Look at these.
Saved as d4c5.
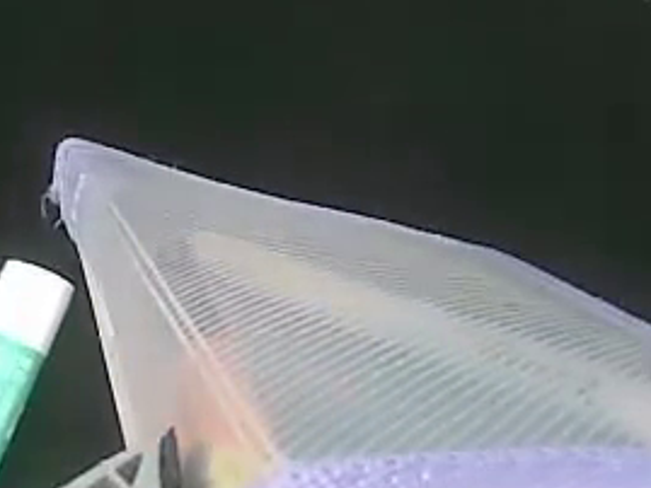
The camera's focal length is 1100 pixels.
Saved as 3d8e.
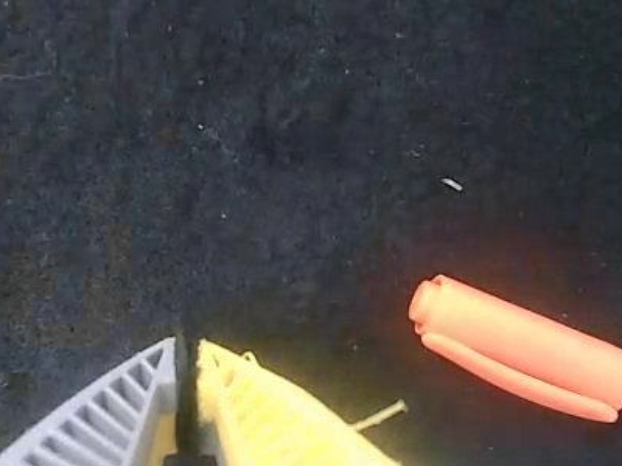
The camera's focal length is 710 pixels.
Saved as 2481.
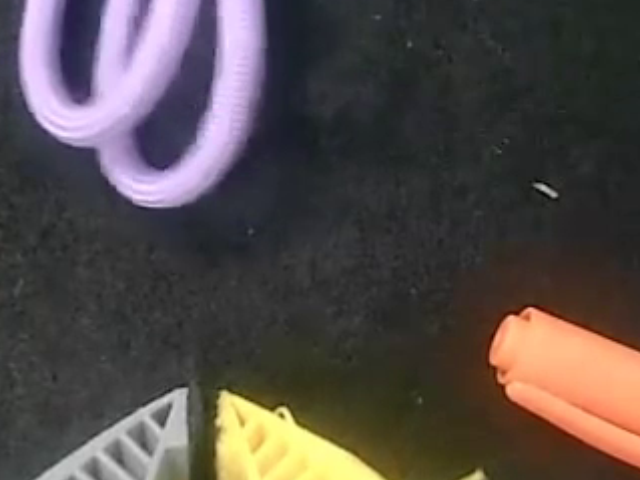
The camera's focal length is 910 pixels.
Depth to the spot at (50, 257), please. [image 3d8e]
0.134 metres

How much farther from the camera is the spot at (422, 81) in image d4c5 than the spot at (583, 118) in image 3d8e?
0.221 metres

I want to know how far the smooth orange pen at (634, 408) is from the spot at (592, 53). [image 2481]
0.054 metres

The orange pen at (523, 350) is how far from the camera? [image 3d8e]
0.129 metres

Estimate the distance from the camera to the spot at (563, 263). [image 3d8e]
0.141 metres

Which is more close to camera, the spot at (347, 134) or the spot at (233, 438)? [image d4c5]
The spot at (233, 438)

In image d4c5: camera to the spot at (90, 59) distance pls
0.334 metres

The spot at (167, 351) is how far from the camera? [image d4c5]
0.163 metres

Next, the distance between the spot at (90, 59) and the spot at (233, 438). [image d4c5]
0.228 metres

